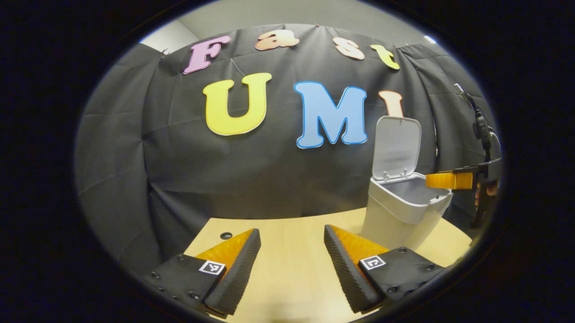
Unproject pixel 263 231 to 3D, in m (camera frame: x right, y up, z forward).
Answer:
(-0.104, -0.318, 0.551)

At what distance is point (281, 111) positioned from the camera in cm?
55.2

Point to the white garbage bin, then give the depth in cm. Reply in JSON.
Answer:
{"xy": [395, 220], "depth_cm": 21.5}

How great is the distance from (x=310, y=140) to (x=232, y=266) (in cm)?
56.3

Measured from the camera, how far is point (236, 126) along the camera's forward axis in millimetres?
554

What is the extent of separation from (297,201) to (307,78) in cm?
63.8

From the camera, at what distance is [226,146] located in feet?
1.864

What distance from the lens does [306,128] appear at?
56.9 centimetres

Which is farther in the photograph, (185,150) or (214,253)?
(185,150)

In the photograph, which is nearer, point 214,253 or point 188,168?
point 214,253

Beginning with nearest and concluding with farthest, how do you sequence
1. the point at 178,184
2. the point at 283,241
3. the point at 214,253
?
1. the point at 214,253
2. the point at 283,241
3. the point at 178,184

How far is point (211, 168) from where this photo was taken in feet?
1.906

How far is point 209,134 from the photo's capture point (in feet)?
1.815

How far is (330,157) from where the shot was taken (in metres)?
0.596

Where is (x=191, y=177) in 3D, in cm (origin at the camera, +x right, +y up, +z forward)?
(-46.8, -6.4, 58.5)

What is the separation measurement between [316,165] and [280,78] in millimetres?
472

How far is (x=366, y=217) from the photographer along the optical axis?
35.8 centimetres

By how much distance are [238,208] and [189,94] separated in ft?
2.287

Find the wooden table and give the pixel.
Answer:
(287, 278)
